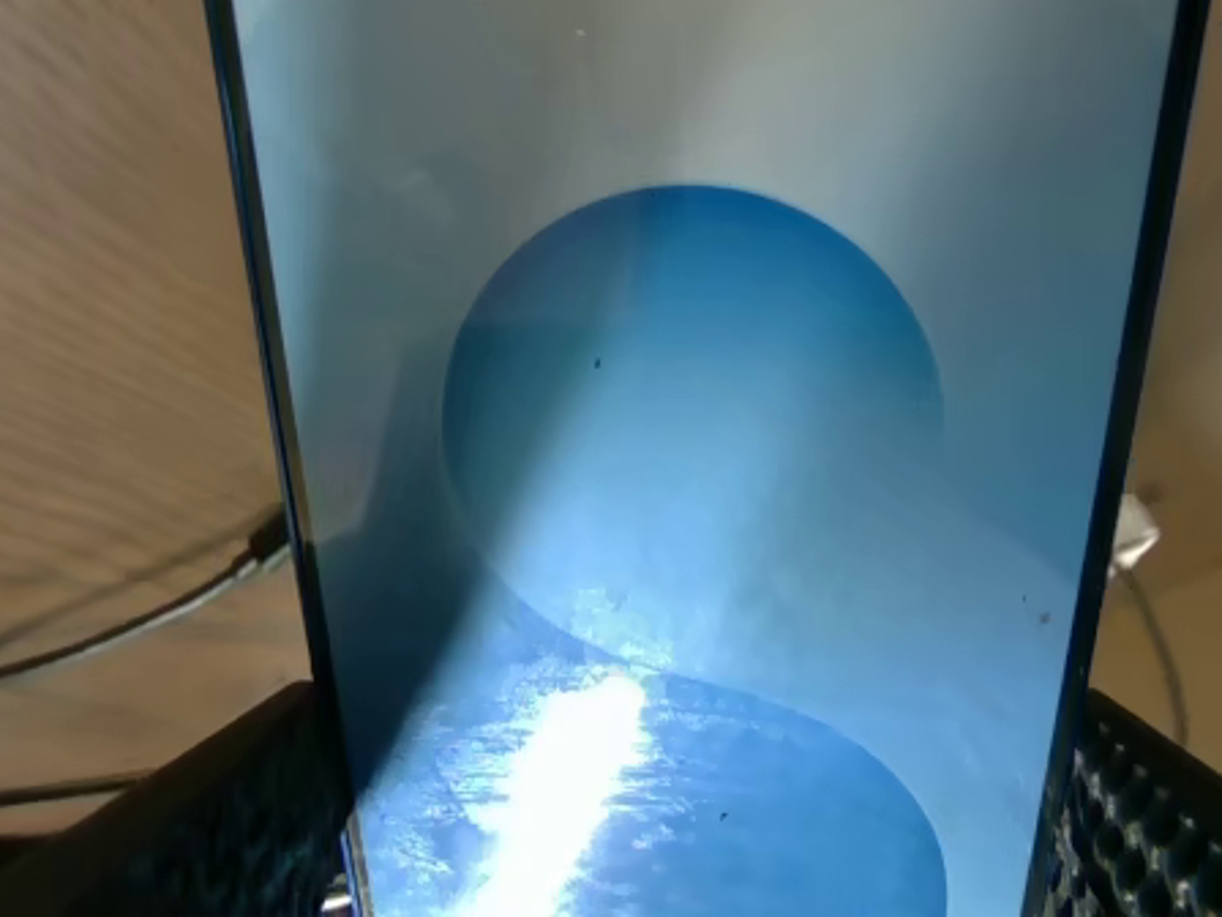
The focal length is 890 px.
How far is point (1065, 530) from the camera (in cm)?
7.9
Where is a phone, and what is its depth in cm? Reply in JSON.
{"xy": [705, 197], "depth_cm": 7.1}
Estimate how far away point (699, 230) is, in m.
0.072
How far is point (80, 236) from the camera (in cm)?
14.1
